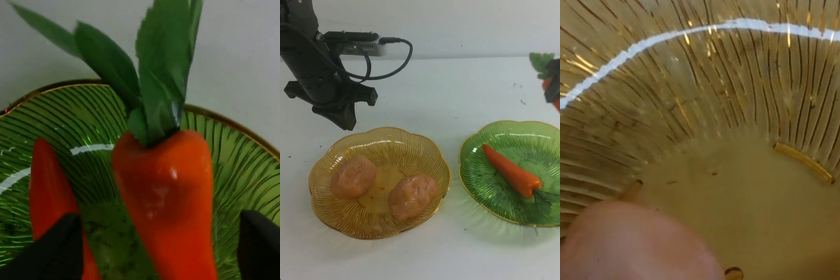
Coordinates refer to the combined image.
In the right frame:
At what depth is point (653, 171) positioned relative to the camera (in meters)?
0.235

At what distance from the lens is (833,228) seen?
253 mm

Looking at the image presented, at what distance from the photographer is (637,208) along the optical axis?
19.6 centimetres

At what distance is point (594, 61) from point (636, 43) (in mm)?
15

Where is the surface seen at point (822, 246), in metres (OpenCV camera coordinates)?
(0.045, 0.040, 0.252)

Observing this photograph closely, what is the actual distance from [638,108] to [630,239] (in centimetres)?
5.9

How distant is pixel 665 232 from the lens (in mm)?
191

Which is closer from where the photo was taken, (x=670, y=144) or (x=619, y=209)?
(x=619, y=209)

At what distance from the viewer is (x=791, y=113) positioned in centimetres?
24.2

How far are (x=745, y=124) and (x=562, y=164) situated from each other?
0.066 meters

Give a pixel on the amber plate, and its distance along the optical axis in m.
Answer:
(733, 80), 0.235 m

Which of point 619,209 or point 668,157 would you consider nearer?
point 619,209

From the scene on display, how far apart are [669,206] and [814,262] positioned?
5.9 cm

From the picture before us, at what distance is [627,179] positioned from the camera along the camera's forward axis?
0.764 ft

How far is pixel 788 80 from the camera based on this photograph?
238 mm

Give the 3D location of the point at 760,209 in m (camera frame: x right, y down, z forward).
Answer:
(0.022, 0.025, 0.246)

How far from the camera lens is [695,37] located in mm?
226
